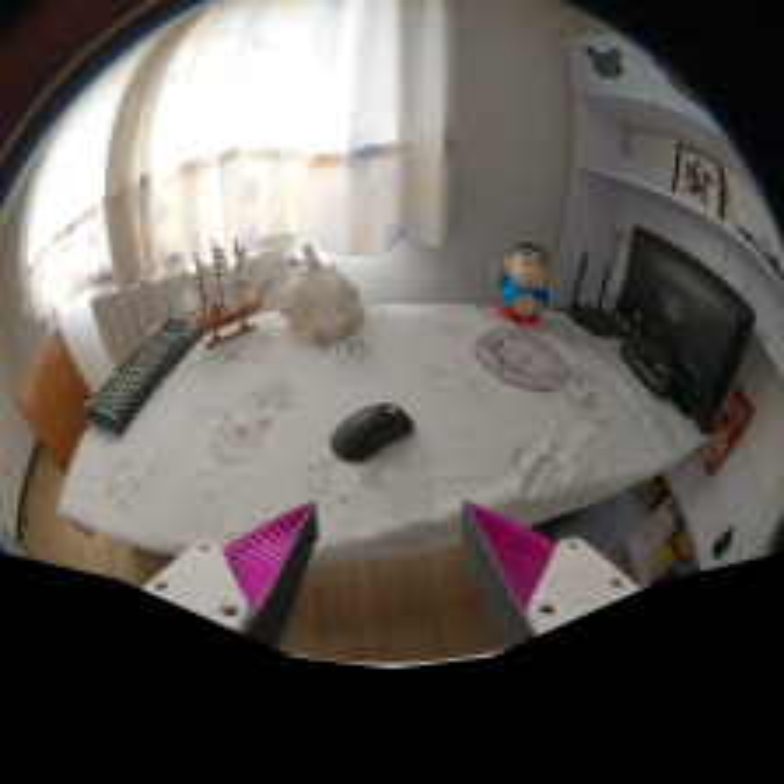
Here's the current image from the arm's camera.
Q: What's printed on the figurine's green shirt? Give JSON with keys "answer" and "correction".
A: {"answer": null, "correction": "The figurine's shirt is blue, not green."}
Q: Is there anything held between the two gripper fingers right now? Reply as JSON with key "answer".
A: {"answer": "no"}
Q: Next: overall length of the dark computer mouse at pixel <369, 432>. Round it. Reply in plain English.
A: Maybe 12 cm.
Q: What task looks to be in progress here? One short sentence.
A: The gripper seems to be approaching the desk, probably to pick up or move the computer mouse.
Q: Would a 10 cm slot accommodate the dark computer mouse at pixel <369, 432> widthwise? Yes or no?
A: yes
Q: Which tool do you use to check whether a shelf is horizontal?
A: a spirit level
